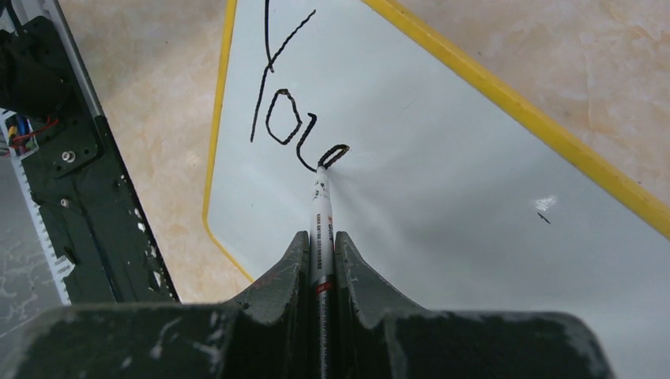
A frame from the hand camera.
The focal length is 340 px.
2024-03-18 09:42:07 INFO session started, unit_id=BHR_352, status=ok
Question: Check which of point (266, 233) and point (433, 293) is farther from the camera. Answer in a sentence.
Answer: Between point (266, 233) and point (433, 293), the object deeper in the scene is point (266, 233).

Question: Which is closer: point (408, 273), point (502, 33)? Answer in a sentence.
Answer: In the depth comparison of point (408, 273) and point (502, 33), the closer one is point (408, 273).

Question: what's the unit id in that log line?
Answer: BHR_352

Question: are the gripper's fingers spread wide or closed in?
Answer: closed in

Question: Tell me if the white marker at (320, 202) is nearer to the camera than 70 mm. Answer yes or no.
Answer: No

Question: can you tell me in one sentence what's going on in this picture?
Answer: a black gripper is using a white pen or marker to write dark letters on a white board with a yellow edge, which lies on a beige marbled surface.

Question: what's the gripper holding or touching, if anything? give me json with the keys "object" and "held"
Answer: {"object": "white pen or marker", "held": true}

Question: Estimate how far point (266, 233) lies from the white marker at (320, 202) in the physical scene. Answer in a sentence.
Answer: The direct distance between the white marker at (320, 202) and point (266, 233) works out to 120 mm.

